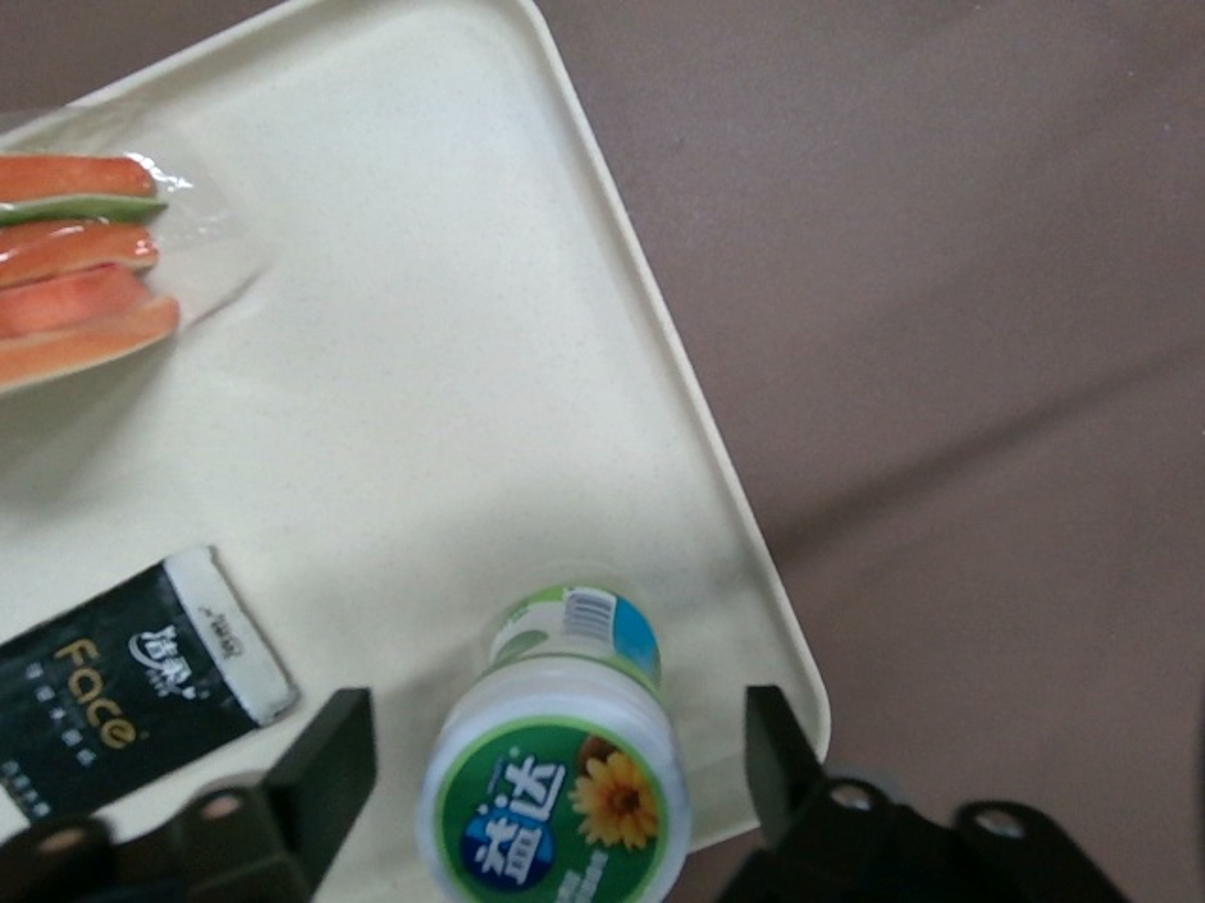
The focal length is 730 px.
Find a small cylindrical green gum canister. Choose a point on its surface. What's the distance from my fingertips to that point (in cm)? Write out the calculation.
Where the fingertips would meet: pixel (565, 701), depth ≈ 15.5 cm
Small cylindrical green gum canister: pixel (558, 762), depth ≈ 14.0 cm
Ahead = object depth - fingertip depth = 14.0 - 15.5 = -1.5 cm
Right of the fingertips ≈ -0.1 cm
Down from the fingertips ≈ 0.7 cm
Distance = sqrt(ahead^2 + right^2 + down^2) = sqrt((-1.5)^2 + (-0.1)^2 + 0.7^2) = 1.7 cm
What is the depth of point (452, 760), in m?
0.141
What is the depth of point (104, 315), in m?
0.187
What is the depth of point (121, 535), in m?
0.217
